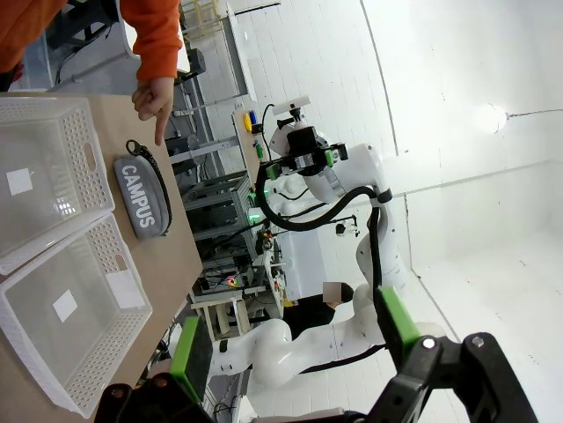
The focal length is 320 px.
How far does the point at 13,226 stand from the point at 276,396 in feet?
9.860

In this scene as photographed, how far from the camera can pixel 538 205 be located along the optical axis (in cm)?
369.4

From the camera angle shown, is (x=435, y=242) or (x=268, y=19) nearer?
(x=268, y=19)

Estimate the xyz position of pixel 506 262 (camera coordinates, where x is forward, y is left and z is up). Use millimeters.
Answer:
(3556, -3037, -620)

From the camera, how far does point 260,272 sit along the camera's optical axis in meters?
2.785

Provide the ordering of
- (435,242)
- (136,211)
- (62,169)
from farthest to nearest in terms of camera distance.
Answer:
(435,242), (136,211), (62,169)

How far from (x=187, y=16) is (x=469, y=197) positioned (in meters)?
4.225

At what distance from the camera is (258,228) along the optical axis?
8.973 feet

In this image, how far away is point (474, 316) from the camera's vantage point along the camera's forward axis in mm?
2952

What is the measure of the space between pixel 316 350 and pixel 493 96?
4140 mm

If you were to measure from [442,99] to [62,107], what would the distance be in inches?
159.01

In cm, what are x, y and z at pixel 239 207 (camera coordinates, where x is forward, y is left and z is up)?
(248.2, 33.2, 6.8)

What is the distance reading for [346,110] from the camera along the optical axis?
3638 millimetres

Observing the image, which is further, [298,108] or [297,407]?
[297,407]

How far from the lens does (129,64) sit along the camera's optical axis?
90.64 inches

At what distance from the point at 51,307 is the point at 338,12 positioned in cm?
398.3

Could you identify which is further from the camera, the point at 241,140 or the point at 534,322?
the point at 534,322

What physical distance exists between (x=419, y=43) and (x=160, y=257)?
12.699 ft

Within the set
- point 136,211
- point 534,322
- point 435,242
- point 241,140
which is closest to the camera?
point 136,211

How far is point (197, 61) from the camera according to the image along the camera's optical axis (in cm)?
302.7

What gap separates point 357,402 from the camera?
7.987 feet

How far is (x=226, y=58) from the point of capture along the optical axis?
3.413m

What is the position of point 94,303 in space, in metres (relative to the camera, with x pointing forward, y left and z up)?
(0.501, 0.344, -0.160)
